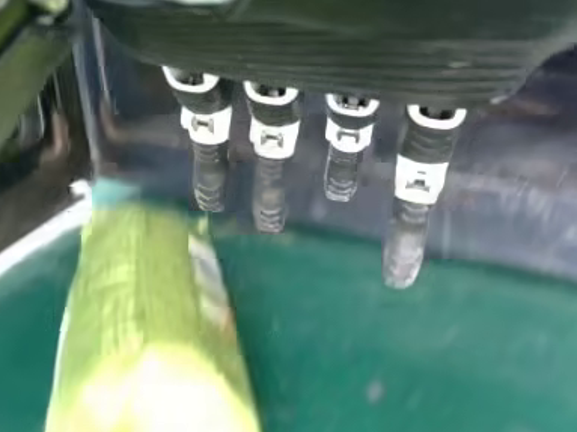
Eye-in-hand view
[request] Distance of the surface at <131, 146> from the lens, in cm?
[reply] ~33.7 centimeters
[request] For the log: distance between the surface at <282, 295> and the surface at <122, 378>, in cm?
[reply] ~11.4 centimeters
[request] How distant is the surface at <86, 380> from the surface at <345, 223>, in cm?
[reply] ~16.1 centimeters
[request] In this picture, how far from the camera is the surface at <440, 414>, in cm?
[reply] ~16.9 centimeters
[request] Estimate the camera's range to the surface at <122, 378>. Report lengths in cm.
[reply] ~12.9 centimeters
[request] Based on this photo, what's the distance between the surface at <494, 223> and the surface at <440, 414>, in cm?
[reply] ~8.7 centimeters
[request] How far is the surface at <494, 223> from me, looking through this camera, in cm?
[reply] ~22.0 centimeters
